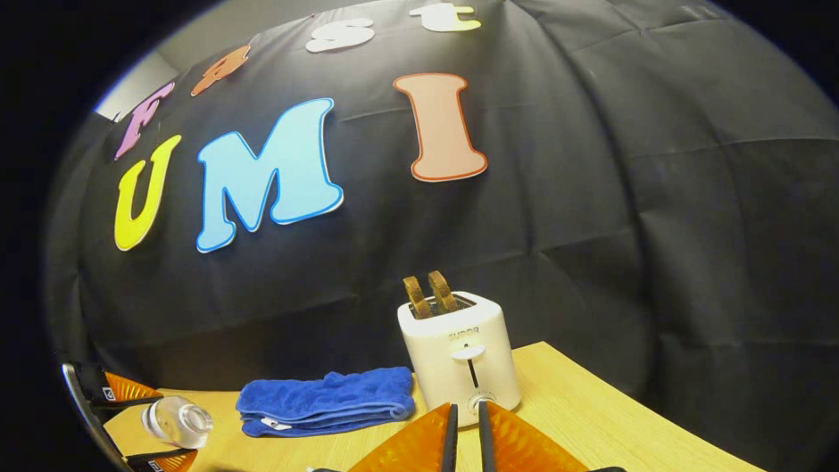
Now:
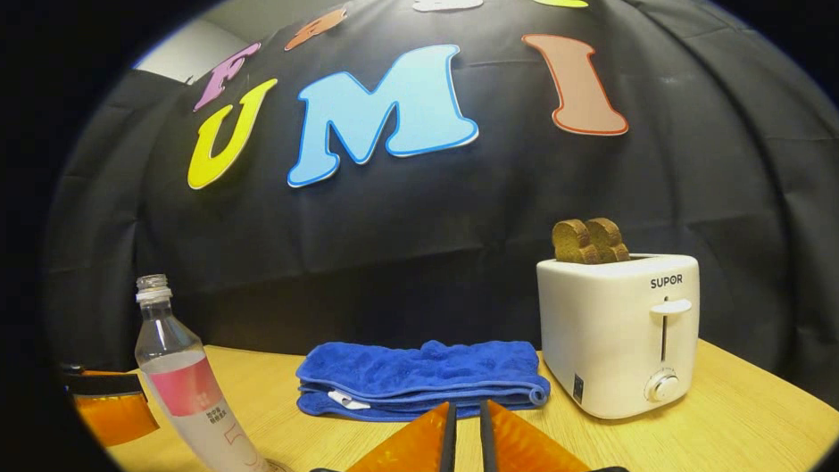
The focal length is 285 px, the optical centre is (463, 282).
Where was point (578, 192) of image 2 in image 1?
[439, 234]
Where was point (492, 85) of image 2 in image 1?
[361, 141]
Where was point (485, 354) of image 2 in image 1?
[370, 380]
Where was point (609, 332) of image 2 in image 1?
[427, 370]
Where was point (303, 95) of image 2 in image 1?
[201, 156]
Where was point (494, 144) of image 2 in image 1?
[361, 201]
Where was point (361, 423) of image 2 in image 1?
[288, 439]
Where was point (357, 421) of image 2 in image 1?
[285, 438]
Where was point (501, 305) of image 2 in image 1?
[380, 339]
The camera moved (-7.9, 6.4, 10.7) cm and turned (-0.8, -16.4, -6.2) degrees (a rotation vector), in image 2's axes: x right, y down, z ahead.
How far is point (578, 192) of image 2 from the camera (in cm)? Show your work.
Match in image 1: (439, 234)
Lens distortion: too large to triangulate
Depth: about 40.9 cm
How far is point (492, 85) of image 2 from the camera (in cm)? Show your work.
Match in image 1: (361, 141)
Lens distortion: too large to triangulate
Depth: about 39.0 cm
